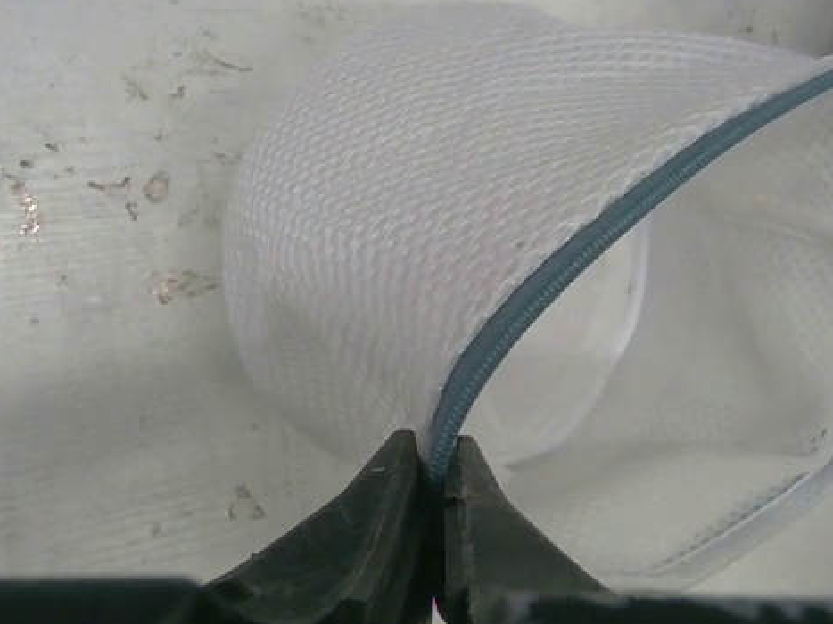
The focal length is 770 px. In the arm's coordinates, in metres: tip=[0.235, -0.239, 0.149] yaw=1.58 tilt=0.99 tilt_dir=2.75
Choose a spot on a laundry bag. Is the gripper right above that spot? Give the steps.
Laundry bag: at (527, 209)
Going straight down, the gripper lands at: (249, 404)
Error right in the picture ≈ 0.006 m
Error up in the picture ≈ 0.043 m
Picture right, in the arm's axes = (cos(yaw), sin(yaw)) = (cos(1.58), sin(1.58)) = (-0.009, 1.000)
Picture up, in the arm's axes = (-sin(yaw), cos(yaw)) = (-1.000, -0.009)
Move = error right × picture right + error up × picture up = 0.006 × (-0.009, 1.000) + 0.043 × (-1.000, -0.009) = (-0.043, 0.006) m
Goal = tip + move = (0.235, -0.239) + (-0.043, 0.006) = (0.192, -0.233) m
Distance to move = √((-0.043)² + 0.006²) = 0.043 m
Lined up (within 0.02 m)? 0.043 ≥ 0.02, so no
